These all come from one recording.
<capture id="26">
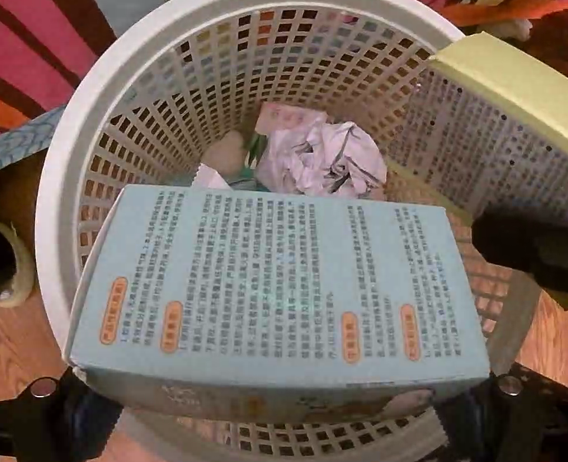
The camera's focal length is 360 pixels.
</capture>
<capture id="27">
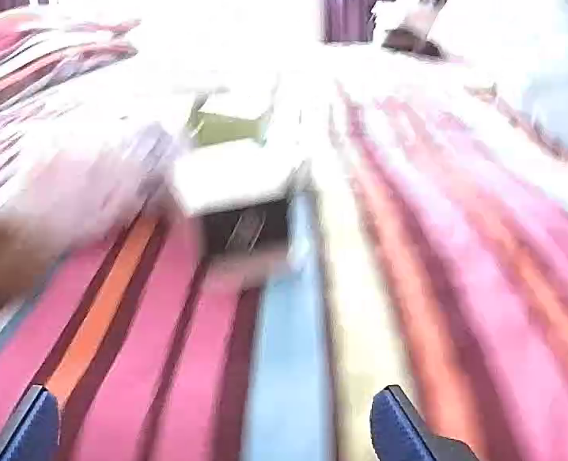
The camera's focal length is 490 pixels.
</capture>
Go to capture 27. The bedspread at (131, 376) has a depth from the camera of 0.211m.
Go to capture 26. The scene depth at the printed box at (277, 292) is 0.076m.
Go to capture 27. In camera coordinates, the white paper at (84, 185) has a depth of 0.312m.
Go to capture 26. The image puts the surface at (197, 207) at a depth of 0.087m.
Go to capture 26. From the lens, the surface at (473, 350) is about 0.070m away.
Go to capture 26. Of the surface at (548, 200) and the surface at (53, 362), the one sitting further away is the surface at (53, 362).
